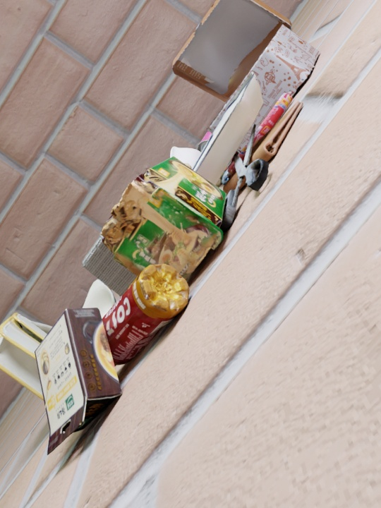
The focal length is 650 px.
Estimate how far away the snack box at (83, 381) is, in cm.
70.8
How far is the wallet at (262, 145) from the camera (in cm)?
82.8
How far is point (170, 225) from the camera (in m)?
0.683
